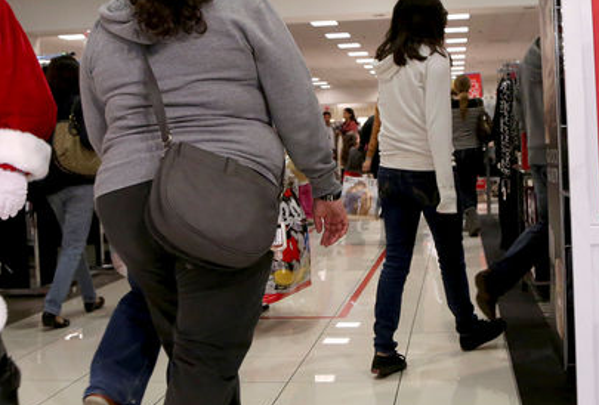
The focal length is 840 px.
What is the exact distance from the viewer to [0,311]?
8.58 ft

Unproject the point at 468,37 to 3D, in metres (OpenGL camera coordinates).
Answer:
(3.51, 3.42, -17.03)

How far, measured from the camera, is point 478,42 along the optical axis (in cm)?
1783

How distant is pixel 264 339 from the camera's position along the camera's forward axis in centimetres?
396

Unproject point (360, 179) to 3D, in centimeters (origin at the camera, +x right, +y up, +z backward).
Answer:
(43, 16, -586)

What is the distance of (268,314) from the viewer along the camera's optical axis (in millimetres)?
4577

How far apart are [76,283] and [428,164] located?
336 centimetres

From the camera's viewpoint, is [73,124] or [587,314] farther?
[73,124]

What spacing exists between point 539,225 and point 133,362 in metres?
2.05

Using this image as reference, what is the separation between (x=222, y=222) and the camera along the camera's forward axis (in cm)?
153

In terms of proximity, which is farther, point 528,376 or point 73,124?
point 73,124

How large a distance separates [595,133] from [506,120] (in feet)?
13.4

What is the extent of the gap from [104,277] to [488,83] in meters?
24.4

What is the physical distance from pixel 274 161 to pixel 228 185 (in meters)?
0.16

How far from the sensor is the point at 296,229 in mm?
4076

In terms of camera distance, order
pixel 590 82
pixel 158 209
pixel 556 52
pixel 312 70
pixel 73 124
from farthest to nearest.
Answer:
pixel 312 70
pixel 73 124
pixel 556 52
pixel 158 209
pixel 590 82

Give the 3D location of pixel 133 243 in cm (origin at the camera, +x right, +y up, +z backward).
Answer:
(-33, -8, -169)

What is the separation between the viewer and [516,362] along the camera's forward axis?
3298 millimetres

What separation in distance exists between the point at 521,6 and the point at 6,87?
10372 mm

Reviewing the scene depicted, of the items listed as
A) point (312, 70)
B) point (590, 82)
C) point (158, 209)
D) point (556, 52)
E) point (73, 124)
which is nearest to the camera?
point (590, 82)

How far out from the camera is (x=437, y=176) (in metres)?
2.99

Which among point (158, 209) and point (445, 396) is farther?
point (445, 396)

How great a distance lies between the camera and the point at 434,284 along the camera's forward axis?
5181 millimetres
